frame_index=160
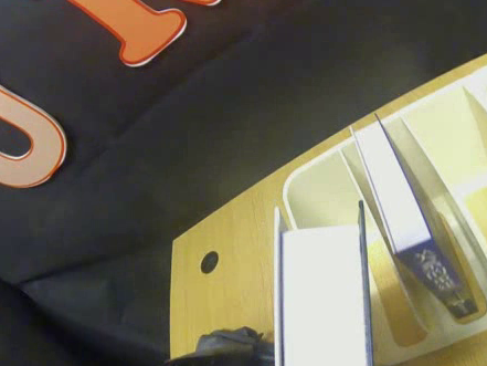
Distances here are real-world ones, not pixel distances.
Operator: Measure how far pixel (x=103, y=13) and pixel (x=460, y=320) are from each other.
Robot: 672 millimetres
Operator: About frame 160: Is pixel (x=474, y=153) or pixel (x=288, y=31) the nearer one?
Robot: pixel (x=474, y=153)
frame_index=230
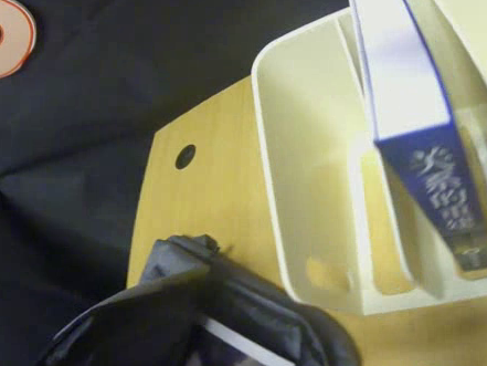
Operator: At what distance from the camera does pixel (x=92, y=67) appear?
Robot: 584 millimetres
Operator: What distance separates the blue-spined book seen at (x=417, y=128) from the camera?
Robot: 102 millimetres
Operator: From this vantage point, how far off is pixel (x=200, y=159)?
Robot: 647 millimetres
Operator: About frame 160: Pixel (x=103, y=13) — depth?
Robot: 424 millimetres
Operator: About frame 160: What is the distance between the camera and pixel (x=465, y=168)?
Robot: 417 millimetres
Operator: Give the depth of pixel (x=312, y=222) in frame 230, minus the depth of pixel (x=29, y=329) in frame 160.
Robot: -475 millimetres
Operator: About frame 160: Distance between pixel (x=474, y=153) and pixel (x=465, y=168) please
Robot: 32 millimetres
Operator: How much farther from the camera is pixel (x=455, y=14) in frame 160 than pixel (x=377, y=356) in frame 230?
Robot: 184 millimetres
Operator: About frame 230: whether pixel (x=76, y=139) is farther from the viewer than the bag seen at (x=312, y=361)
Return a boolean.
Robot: true
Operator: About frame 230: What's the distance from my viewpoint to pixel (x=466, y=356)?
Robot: 220 millimetres
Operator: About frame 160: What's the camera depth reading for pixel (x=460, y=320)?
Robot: 340 millimetres
